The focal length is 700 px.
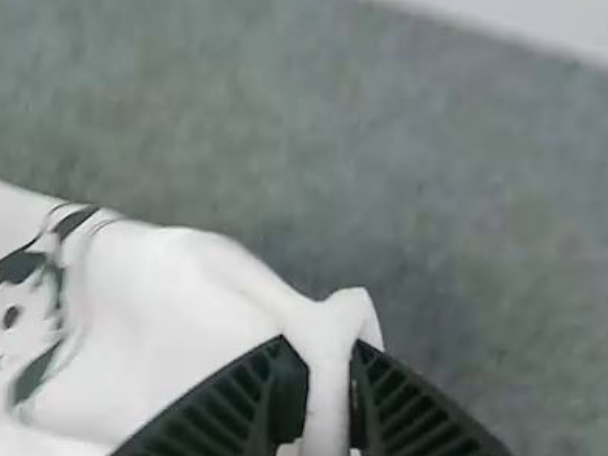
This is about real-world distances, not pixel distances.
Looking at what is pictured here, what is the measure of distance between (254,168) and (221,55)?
82 mm

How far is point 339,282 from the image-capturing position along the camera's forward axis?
40.6 cm

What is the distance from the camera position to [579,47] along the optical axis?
0.50 meters

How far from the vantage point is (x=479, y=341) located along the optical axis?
0.41 metres

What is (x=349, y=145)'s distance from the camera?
0.45m

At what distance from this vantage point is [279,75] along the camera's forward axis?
0.46 meters

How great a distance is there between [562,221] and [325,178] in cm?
16.8

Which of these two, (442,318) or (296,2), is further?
(296,2)

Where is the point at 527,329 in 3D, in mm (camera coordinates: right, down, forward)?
(139, 63, 424)

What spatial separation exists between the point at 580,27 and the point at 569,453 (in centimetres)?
29.1

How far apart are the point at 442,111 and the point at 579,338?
6.95 inches

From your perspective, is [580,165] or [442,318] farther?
[580,165]

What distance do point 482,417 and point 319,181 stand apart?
0.17m

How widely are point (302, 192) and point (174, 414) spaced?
1.068ft

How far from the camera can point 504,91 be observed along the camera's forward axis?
0.50 metres

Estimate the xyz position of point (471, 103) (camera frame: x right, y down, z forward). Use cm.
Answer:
(11.8, -8.8, 48.7)

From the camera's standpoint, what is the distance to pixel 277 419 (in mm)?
119

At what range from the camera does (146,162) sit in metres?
0.41

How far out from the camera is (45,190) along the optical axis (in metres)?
0.39

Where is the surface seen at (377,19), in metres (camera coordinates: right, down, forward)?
(0.052, -0.148, 0.496)

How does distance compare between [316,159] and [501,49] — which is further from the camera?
[501,49]
